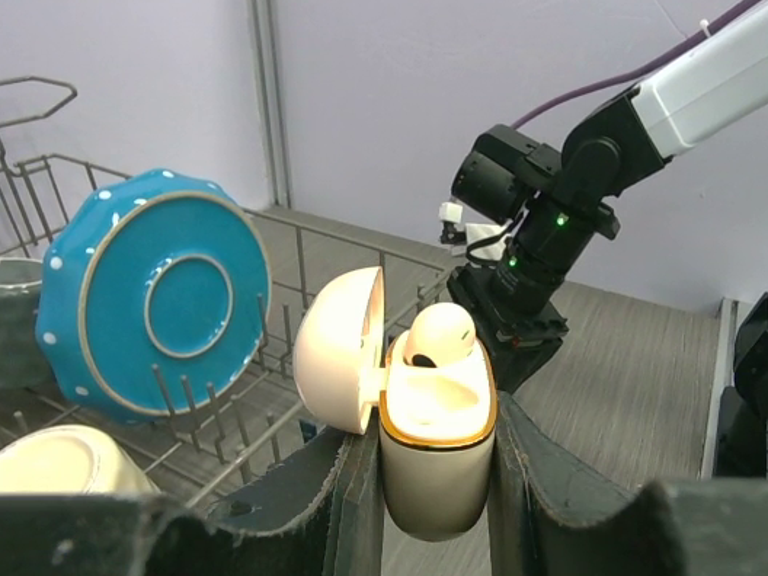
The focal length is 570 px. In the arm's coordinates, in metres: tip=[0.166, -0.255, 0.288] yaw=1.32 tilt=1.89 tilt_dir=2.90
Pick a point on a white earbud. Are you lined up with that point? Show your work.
White earbud: pixel (442, 335)
Going straight down, the gripper lands: below the picture
Error right in the picture: about 0.001 m
Error up in the picture: about -0.011 m (measured in the arm's xy plane; from this camera angle, the point appears above the landing spot)
Picture right, in the arm's axes = (cos(yaw), sin(yaw)) = (cos(1.32), sin(1.32)) = (0.248, 0.969)
Picture up, in the arm's axes = (-sin(yaw), cos(yaw)) = (-0.969, 0.248)
Move = error right * picture right + error up * picture up = 0.001 * (0.248, 0.969) + (-0.011) * (-0.969, 0.248) = (0.011, -0.002) m
New position = tip + move = (0.166, -0.255) + (0.011, -0.002) = (0.177, -0.257) m
Distance to move = sqrt(0.011^2 + (-0.002)^2) = 0.011 m
Lined up (within 0.02 m)? 0.011 < 0.02, so yes
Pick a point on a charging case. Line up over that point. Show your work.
Charging case: pixel (437, 422)
Going straight down, the gripper lands: below the picture
Error right in the picture: about 0.000 m
Error up in the picture: about -0.037 m (measured in the arm's xy plane; from this camera angle, the point appears above the landing spot)
Picture right, in the arm's axes = (cos(yaw), sin(yaw)) = (cos(1.32), sin(1.32)) = (0.248, 0.969)
Picture up, in the arm's axes = (-sin(yaw), cos(yaw)) = (-0.969, 0.248)
Move = error right * picture right + error up * picture up = 0.000 * (0.248, 0.969) + (-0.037) * (-0.969, 0.248) = (0.036, -0.009) m
New position = tip + move = (0.166, -0.255) + (0.036, -0.009) = (0.202, -0.264) m
Distance to move = sqrt(0.036^2 + (-0.009)^2) = 0.037 m
Lined up already (within 0.02 m)? 0.037 >= 0.02, so no
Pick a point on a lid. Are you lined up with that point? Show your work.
Lid: pixel (339, 336)
Going straight down, the gripper lands: below the picture
Error right in the picture: about -0.017 m
Error up in the picture: about -0.034 m (measured in the arm's xy plane; from this camera angle, the point appears above the landing spot)
Picture right, in the arm's axes = (cos(yaw), sin(yaw)) = (cos(1.32), sin(1.32)) = (0.248, 0.969)
Picture up, in the arm's axes = (-sin(yaw), cos(yaw)) = (-0.969, 0.248)
Move = error right * picture right + error up * picture up = -0.017 * (0.248, 0.969) + (-0.034) * (-0.969, 0.248) = (0.029, -0.025) m
New position = tip + move = (0.166, -0.255) + (0.029, -0.025) = (0.195, -0.280) m
Distance to move = sqrt(0.029^2 + (-0.025)^2) = 0.038 m
Lined up (within 0.02 m)? 0.038 >= 0.02, so no
